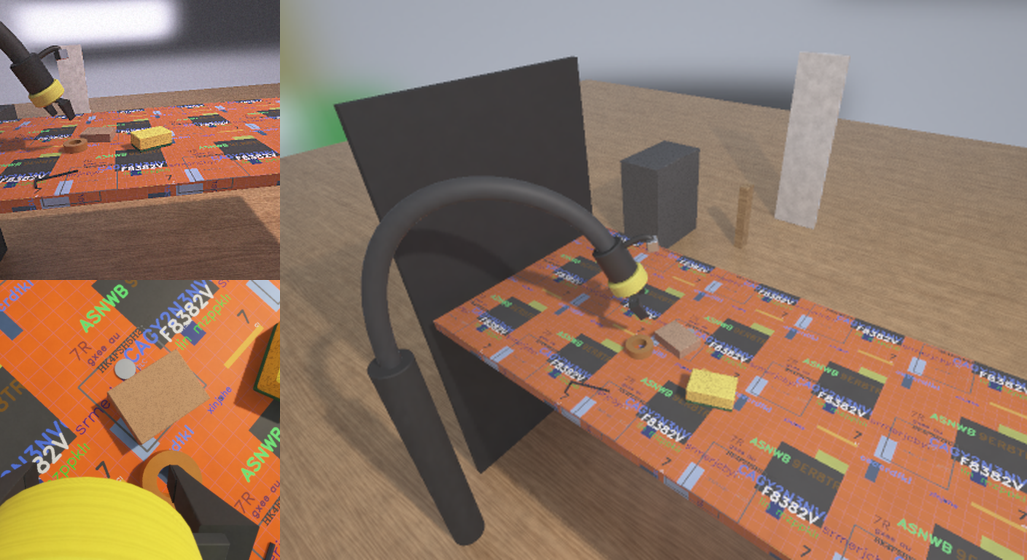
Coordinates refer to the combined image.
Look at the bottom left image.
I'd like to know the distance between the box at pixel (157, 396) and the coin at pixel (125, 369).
approximately 5.2 centimetres
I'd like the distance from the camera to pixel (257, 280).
approximately 25.9 centimetres
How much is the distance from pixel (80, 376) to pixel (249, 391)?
approximately 19.5 centimetres
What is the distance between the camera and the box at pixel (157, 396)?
approximately 20.0 centimetres
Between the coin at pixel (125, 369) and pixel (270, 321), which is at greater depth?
pixel (270, 321)
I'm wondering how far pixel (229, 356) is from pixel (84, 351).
approximately 16.8 centimetres
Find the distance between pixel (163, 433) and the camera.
approximately 22.1 centimetres
